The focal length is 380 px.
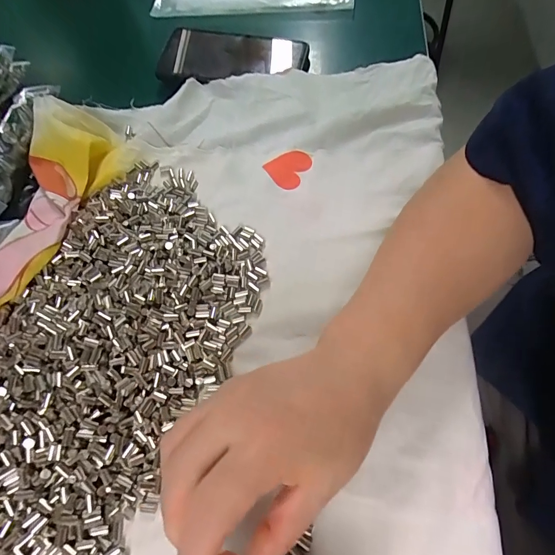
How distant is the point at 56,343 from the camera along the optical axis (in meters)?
0.26

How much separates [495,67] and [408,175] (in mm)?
889

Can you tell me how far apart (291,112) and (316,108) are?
0.03 m

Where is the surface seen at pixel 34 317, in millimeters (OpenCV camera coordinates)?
(-176, 29, 273)

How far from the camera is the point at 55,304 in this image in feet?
0.93

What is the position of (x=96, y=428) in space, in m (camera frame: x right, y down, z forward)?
(-0.120, 0.100, 0.250)

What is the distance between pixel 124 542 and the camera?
0.24m

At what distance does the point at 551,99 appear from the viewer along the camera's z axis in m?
0.22

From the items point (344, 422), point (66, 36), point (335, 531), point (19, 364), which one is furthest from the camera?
point (66, 36)

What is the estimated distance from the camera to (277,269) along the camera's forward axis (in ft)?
1.02

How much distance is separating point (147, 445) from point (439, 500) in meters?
0.19

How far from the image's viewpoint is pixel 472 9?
716 millimetres

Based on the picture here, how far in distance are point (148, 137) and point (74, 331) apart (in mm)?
213

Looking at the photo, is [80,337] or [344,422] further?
[80,337]

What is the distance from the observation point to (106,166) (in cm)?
37.8

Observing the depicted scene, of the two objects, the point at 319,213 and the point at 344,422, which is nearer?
the point at 344,422

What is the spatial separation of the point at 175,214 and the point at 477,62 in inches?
38.09

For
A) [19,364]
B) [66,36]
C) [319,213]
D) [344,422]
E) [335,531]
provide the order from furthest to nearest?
1. [66,36]
2. [319,213]
3. [19,364]
4. [335,531]
5. [344,422]

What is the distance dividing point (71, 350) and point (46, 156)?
0.20 meters

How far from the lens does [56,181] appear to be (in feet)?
1.14

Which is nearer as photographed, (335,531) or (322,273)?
(335,531)

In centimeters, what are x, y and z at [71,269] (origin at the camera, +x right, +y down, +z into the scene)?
(-16.5, -0.7, 30.3)

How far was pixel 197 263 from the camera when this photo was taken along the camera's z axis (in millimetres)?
313
